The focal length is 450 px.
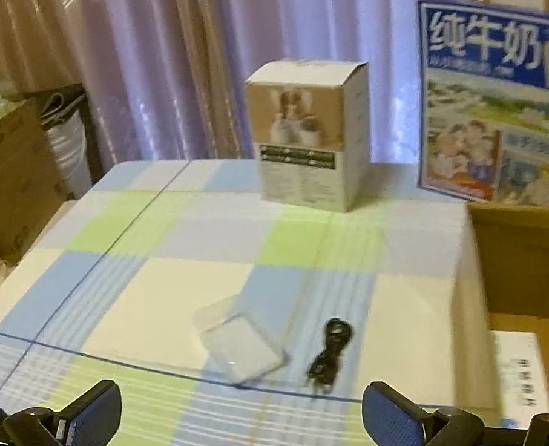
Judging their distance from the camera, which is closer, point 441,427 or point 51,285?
point 441,427

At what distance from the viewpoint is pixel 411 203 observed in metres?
0.621

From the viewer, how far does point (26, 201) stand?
1.251m

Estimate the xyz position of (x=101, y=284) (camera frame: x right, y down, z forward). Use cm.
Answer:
(-21.7, 7.4, 53.8)

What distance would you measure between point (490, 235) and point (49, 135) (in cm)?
143.9

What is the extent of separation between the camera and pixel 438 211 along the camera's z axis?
598mm

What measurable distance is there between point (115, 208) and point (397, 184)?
1.443ft

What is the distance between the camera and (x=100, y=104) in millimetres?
1622

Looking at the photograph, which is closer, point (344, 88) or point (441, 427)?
point (441, 427)

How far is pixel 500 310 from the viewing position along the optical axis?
0.421 metres

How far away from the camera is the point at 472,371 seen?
0.918ft

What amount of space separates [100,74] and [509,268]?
158.5 cm

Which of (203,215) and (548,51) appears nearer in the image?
(548,51)

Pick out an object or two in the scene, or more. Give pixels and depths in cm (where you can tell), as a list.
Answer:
- coiled black cable (327,356)
- clear plastic case (241,347)
- white medicine box (520,368): 33.5 cm

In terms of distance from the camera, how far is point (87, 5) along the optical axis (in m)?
1.442

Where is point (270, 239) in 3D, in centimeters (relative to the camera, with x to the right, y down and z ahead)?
(-0.5, 2.2, 57.9)

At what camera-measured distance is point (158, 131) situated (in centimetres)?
163.8

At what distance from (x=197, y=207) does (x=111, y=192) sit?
185 millimetres
